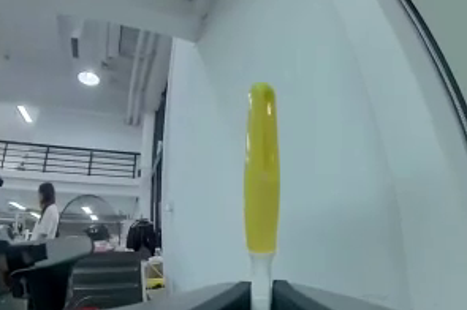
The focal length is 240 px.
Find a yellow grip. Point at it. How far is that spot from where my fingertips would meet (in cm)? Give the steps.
Where the fingertips would meet: at (252, 280), depth: about 10.7 cm
Yellow grip: at (261, 181), depth: about 11.3 cm
Ahead = object depth - fingertip depth = 11.3 - 10.7 = 0.6 cm
Right of the fingertips: about 0.5 cm
Down from the fingertips: about -4.7 cm
Distance = sqrt(ahead^2 + right^2 + down^2) = sqrt(0.6^2 + 0.5^2 + (-4.7)^2) = 4.8 cm
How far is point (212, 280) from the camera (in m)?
1.078
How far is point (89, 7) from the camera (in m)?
1.266
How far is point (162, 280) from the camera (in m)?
2.047
